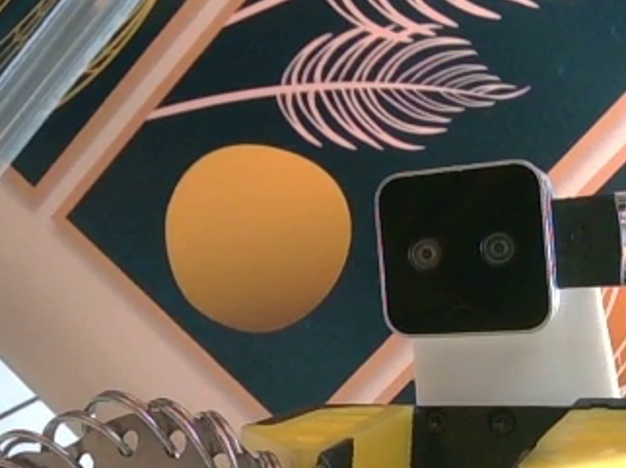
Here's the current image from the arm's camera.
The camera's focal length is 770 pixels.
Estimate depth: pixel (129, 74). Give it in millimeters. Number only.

735

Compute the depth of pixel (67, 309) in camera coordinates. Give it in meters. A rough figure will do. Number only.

0.76

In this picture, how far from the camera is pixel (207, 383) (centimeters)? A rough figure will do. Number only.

74

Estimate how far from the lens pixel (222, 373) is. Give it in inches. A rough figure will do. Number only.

29

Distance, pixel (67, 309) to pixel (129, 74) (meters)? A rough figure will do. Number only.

0.24

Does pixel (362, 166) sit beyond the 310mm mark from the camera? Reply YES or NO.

YES

